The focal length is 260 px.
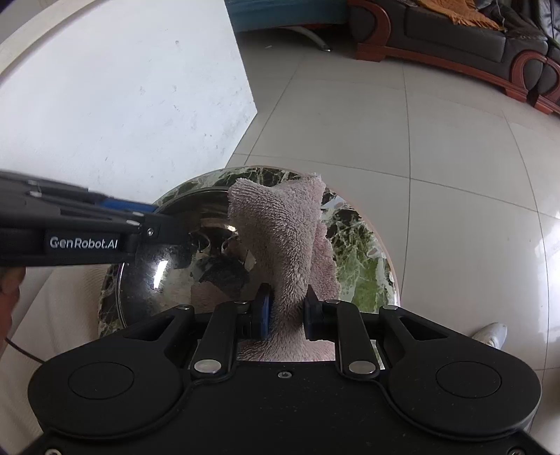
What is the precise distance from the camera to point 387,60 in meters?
1.305

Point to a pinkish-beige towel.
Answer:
(283,230)

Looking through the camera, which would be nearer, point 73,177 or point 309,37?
point 73,177

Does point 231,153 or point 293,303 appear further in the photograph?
point 231,153

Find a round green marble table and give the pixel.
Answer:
(360,265)

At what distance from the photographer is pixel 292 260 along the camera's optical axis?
12.9 cm

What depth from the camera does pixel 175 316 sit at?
83mm

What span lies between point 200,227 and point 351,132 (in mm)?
942

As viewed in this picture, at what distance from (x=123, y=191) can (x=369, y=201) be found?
746 millimetres

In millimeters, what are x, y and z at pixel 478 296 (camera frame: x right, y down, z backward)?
(603, 214, -627)

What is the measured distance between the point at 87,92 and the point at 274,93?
1.018m

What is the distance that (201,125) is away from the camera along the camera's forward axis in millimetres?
804

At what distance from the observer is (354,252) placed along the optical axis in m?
0.217

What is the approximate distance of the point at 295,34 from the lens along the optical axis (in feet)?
5.231

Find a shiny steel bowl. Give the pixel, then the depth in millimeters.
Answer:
[168, 265], 234 millimeters

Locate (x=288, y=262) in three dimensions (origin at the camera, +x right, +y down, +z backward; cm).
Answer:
(0.2, 1.7, -12.9)

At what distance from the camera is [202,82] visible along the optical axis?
0.742 m

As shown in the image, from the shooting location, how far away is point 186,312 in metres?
0.087

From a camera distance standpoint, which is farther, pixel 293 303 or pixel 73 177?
pixel 73 177

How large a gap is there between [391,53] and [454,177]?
3.112 ft
